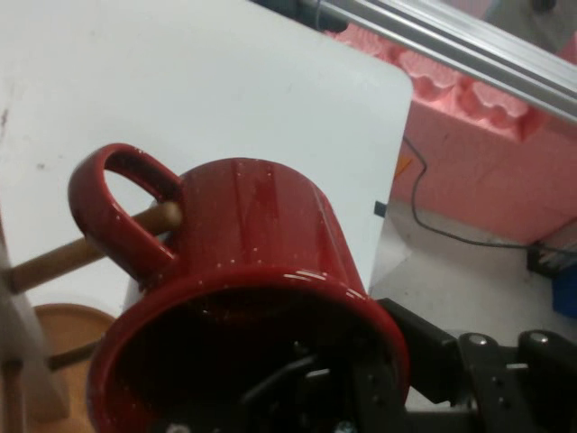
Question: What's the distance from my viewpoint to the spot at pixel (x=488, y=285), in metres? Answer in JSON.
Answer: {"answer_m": 1.256}

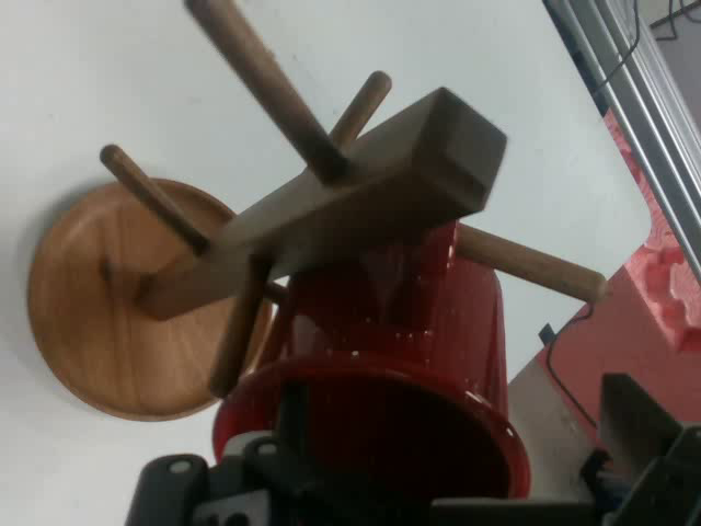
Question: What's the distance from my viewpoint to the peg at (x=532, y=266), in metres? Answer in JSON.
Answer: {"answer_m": 0.190}

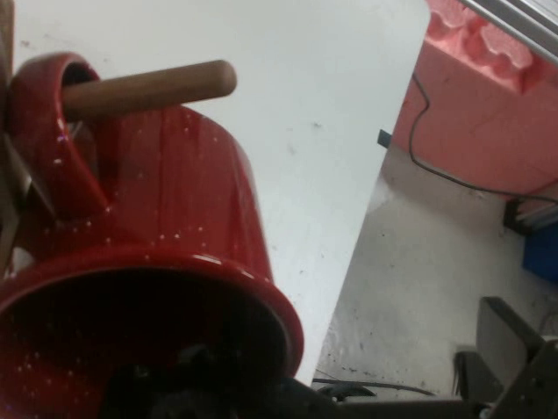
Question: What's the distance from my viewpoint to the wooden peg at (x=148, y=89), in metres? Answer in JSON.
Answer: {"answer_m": 0.141}

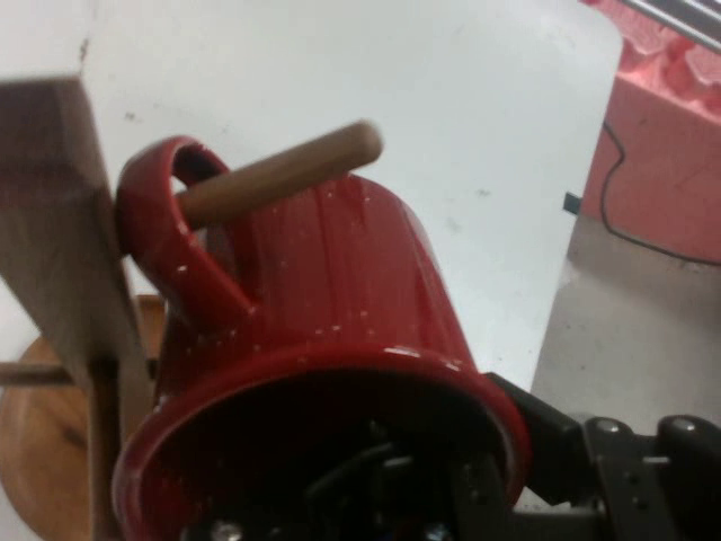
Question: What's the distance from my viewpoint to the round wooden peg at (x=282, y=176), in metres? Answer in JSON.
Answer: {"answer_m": 0.127}

